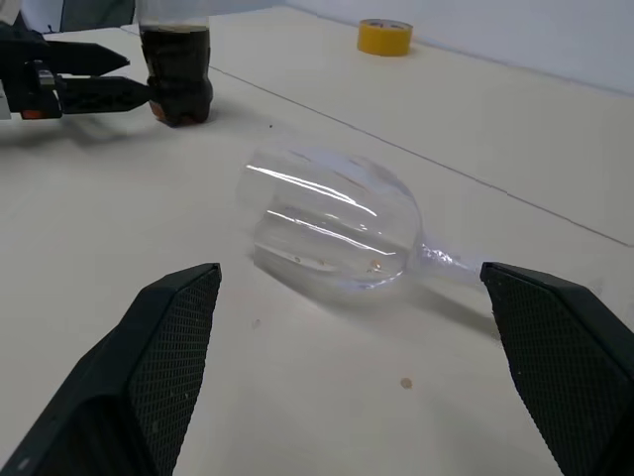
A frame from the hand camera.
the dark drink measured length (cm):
8.0
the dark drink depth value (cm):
32.3
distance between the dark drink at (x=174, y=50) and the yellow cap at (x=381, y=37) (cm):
38.2
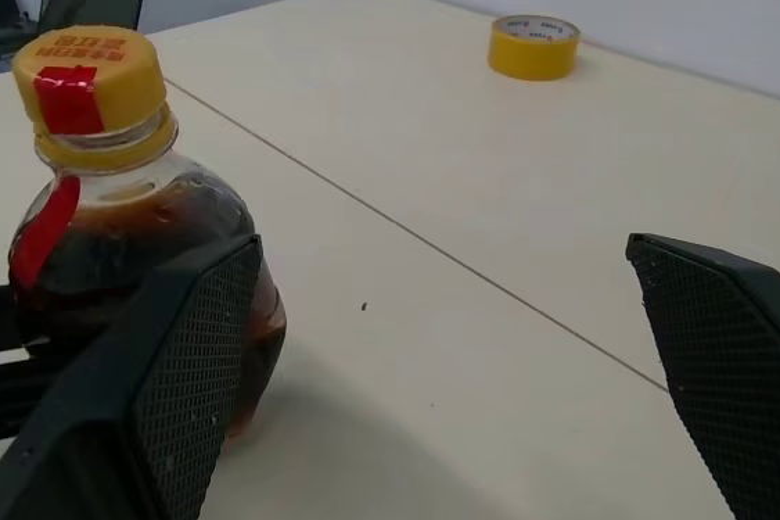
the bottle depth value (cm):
13.4
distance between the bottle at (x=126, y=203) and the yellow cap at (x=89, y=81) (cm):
3.4
